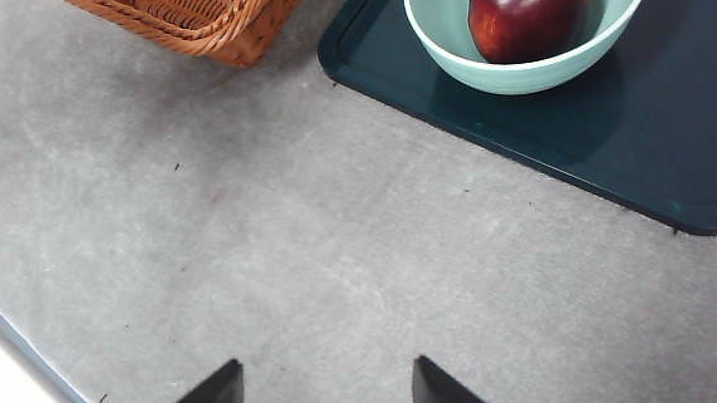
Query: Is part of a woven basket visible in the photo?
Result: Yes, it is
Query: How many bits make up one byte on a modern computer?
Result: Eight bits
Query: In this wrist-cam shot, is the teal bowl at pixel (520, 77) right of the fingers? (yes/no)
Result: yes
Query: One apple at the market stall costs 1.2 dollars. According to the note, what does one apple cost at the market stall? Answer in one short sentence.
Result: One apple costs 1.2 dollars.
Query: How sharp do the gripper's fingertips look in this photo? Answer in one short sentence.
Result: The gripper's fingertips look blurry.
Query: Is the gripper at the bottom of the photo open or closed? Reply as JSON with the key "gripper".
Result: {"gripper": "open"}
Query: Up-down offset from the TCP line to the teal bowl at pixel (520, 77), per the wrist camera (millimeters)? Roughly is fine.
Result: 46 millimetres up
